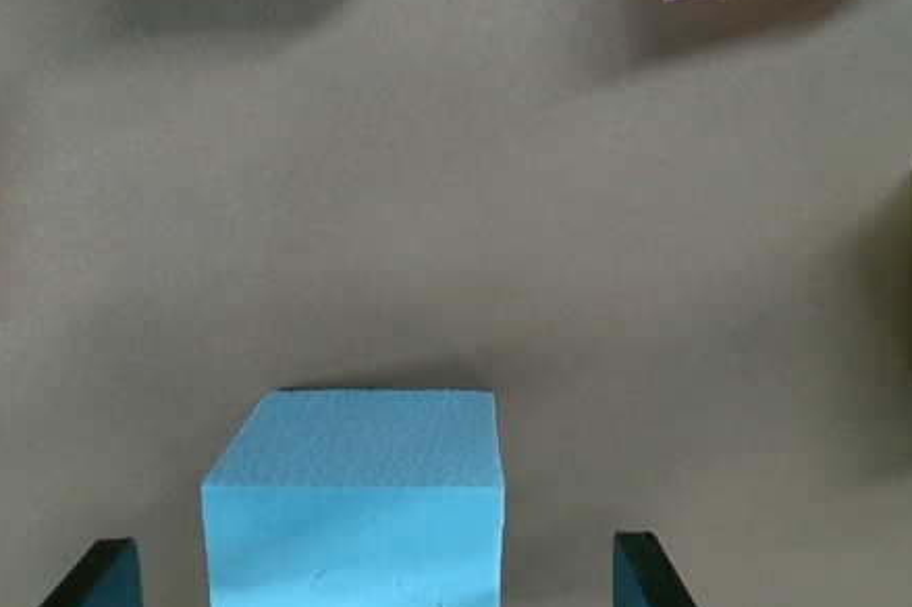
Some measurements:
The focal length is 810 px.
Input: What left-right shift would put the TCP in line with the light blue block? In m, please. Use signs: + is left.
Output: 0.004
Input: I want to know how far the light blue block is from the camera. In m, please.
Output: 0.153
